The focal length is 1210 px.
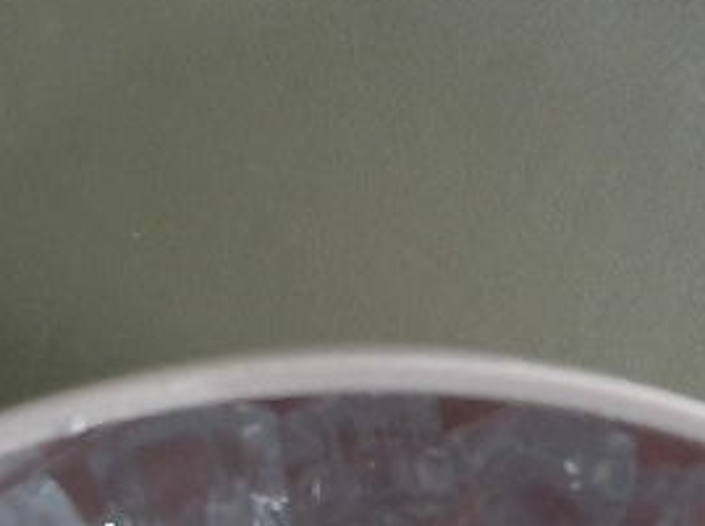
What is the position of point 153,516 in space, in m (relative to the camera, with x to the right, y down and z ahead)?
(-0.027, 0.035, 0.167)

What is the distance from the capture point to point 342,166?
208 millimetres

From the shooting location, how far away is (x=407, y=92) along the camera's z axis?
0.675ft

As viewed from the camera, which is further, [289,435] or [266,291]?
[266,291]

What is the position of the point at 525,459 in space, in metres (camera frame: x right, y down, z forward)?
(0.024, 0.027, 0.166)

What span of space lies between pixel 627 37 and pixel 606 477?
0.261 feet

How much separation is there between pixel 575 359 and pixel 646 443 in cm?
5.1

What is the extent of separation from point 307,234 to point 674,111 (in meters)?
0.066

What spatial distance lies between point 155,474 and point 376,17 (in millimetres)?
85

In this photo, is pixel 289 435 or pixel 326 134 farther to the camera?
pixel 326 134

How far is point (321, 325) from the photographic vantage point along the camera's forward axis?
0.212 meters

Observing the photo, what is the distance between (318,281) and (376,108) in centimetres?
3.2

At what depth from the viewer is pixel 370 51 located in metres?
0.205

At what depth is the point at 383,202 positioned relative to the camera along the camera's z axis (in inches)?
8.22

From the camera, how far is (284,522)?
0.169m

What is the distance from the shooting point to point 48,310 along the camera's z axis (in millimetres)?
212

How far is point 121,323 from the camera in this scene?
212mm

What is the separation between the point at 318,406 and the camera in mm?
168

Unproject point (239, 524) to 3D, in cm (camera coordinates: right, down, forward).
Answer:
(-1.5, 3.6, 16.7)

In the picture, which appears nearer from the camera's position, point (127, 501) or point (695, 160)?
point (127, 501)
